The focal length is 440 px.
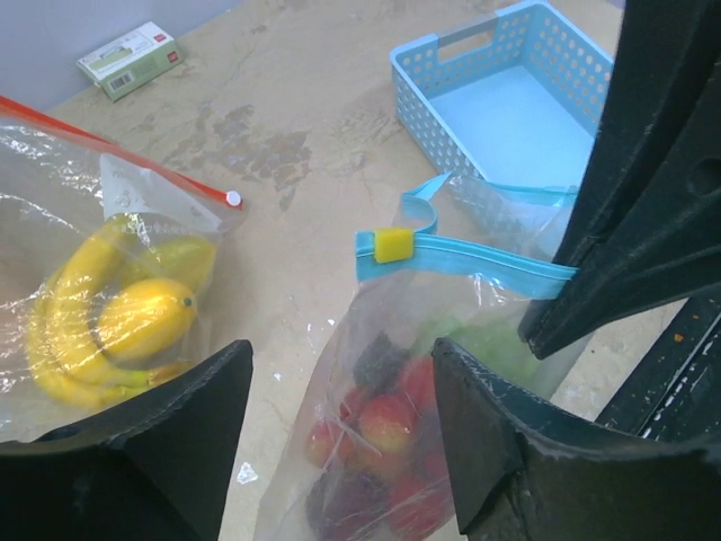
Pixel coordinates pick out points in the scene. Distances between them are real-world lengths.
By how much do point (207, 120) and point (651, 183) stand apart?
534 millimetres

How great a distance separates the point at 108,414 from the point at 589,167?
145 millimetres

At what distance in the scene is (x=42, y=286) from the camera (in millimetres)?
311

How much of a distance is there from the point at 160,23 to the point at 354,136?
1.081ft

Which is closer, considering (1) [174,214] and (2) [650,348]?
(1) [174,214]

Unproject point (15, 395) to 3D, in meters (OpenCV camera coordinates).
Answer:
(-0.232, 0.080, 0.286)

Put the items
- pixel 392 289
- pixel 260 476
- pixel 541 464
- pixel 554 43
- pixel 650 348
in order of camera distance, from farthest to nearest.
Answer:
pixel 554 43 → pixel 650 348 → pixel 260 476 → pixel 392 289 → pixel 541 464

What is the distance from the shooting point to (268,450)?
376 millimetres

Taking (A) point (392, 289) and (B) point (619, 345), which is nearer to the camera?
(A) point (392, 289)

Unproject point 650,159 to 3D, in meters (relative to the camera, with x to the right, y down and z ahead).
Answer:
(0.081, -0.033, 0.123)

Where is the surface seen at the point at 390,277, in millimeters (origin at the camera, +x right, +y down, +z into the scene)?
(9, 1, 164)

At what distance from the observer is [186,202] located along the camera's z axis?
1.315 feet

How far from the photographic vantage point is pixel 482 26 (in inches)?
19.51

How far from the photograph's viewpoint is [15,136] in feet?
1.01

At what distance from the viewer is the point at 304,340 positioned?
41.8 centimetres

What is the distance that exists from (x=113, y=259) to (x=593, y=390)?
42.5 centimetres

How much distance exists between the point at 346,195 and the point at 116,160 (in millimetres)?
229

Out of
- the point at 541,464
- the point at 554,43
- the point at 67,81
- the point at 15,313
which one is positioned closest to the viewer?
the point at 541,464

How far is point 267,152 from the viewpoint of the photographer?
0.52 m

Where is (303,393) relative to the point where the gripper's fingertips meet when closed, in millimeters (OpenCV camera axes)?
(-48, 83, 248)

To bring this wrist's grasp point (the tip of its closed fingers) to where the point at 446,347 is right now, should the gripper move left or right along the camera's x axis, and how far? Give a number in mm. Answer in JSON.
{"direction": "right", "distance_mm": 33}

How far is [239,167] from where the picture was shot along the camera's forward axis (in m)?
0.51

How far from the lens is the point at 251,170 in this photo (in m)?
0.51

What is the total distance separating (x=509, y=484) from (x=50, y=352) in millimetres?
355

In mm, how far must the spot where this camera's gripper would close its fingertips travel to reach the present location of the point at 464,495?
60

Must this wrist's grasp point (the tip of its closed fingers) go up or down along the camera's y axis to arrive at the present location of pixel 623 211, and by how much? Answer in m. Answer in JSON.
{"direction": "up", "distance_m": 0.044}
